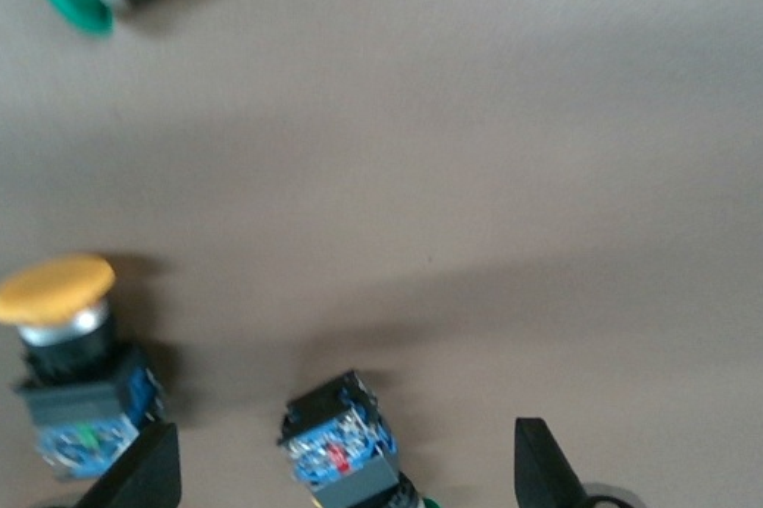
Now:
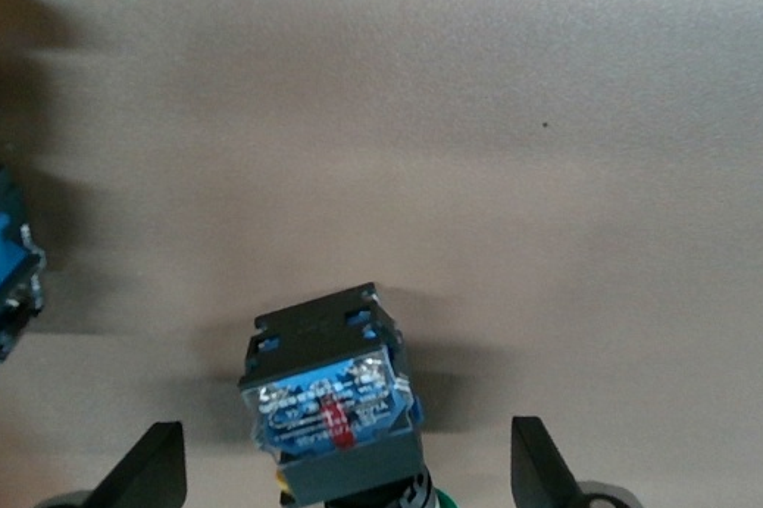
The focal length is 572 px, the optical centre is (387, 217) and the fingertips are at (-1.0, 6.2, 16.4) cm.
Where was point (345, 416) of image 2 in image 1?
[341, 454]
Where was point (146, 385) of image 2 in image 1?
[229, 456]
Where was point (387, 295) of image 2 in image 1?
[363, 375]
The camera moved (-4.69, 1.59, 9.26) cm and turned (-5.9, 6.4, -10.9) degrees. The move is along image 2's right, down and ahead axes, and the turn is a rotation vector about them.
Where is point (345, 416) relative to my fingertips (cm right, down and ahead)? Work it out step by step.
Match in image 1: (341, 454)
Lens distortion: small
Corrected for the turn = (341, 454) rotated by (5.9, -6.4, 10.9) degrees = (241, 373)
Shift in x = 241 - 345 = -104 px
Pixels from centre = 241 - 387 = -146 px
Depth = (focal length * move right - pixels from centre * move ahead) / shift = (572 * (-4.69) - (-146) * 9.26) / (-104) = (-2682.68 - (-1351.96)) / (-104) = -1330.72 / (-104) = 12.8 cm
Right of the camera = (x - centre x) * depth / focal length = (345 - 387) * 12.8 / 572 = -0.9 cm
Down from the camera = (y - centre y) * depth / focal length = (416 - 217) * 12.8 / 572 = 4.5 cm
Offset = (right, down, depth) - fingertips = (-0.9, 4.5, 12.8) - (-1.0, 6.2, 16.4) = (0.1, -1.7, -3.6) cm
Between the fingers? no
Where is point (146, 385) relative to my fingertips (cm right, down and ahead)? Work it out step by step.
Match in image 1: (229, 456)
Lens distortion: small
Corrected for the turn = (229, 456) rotated by (5.9, -6.4, 10.9) degrees = (127, 358)
Shift in y = 358 - 385 = -27 px
Pixels from centre = 358 - 217 = 141 px
Depth = (focal length * move down - pixels from centre * move ahead) / shift = (572 * 1.59 - 141 * 9.26) / (-27) = (909.48 - 1305.66) / (-27) = -396.18 / (-27) = 14.7 cm
Right of the camera = (x - centre x) * depth / focal length = (146 - 387) * 14.7 / 572 = -6.2 cm
Down from the camera = (y - centre y) * depth / focal length = (385 - 217) * 14.7 / 572 = 4.3 cm
Offset = (right, down, depth) - fingertips = (-6.2, 4.3, 14.7) - (-1.0, 6.2, 16.4) = (-5.2, -1.9, -1.7) cm
Between the fingers? no
